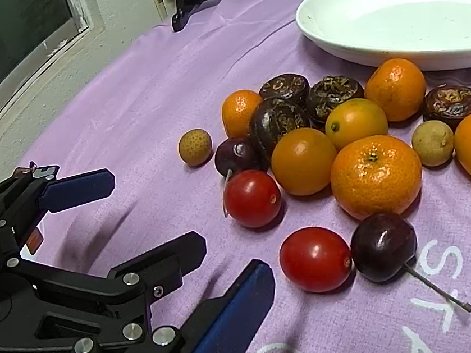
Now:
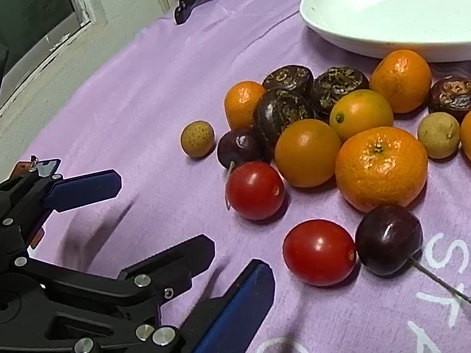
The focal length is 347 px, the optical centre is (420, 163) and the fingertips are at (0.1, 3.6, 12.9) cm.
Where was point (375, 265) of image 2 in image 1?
[371, 271]
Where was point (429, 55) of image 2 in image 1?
[424, 63]
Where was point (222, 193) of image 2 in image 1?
[220, 201]
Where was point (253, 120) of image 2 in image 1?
[250, 129]
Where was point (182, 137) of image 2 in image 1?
[179, 145]
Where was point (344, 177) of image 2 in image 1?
[339, 185]
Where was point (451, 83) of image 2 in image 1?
[445, 92]
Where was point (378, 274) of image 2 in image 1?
[373, 280]
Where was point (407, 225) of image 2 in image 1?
[401, 232]
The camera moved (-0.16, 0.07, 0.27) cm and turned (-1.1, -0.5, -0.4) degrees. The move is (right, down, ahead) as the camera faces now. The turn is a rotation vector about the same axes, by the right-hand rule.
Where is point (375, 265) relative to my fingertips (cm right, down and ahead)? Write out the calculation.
Match in image 1: (371, 271)
Lens distortion: small
Corrected for the turn = (371, 271) rotated by (1.1, 0.5, 0.4) degrees = (374, 263)
Disparity in y = 263 − 265 = -2 px, too small to triangulate
Depth ≈ 13.8 cm
Right of the camera = (x − centre x) × depth ÷ focal length = (375 − 420) × 13.8 ÷ 347 = -1.8 cm
Down from the camera = (y − centre y) × depth ÷ focal length = (265 − 163) × 13.8 ÷ 347 = 4.1 cm
From the fingertips = (right, down, depth) − fingertips = (-1.8, 4.1, 13.8) − (0.1, 3.6, 12.9) = (-1.9, 0.5, 0.9) cm
Would closing now pinch that exact spot? maybe
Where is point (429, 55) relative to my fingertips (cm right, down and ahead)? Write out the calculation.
Match in image 1: (424, 63)
Lens distortion: small
Corrected for the turn = (424, 63) rotated by (1.1, 0.5, 0.4) degrees = (428, 56)
Disparity in x = 428 − 429 = -1 px, too small to triangulate
Depth ≈ 23.0 cm
Right of the camera ≈ 0.6 cm
Down from the camera ≈ -7.4 cm
From the fingertips = (right, down, depth) − fingertips = (0.6, -7.4, 23.0) − (0.1, 3.6, 12.9) = (0.5, -11.0, 10.1) cm
Would closing now pinch that exact spot? no
